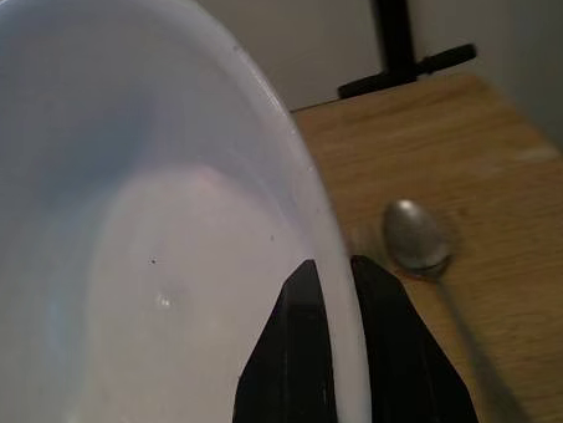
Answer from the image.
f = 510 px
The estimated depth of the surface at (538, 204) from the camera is 31.0 cm.
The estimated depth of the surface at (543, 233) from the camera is 28.8 cm.
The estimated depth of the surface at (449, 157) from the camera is 38.7 cm.
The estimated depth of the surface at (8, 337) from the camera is 14.7 cm.
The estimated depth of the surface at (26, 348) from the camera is 14.7 cm.
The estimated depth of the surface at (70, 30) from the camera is 11.2 cm.
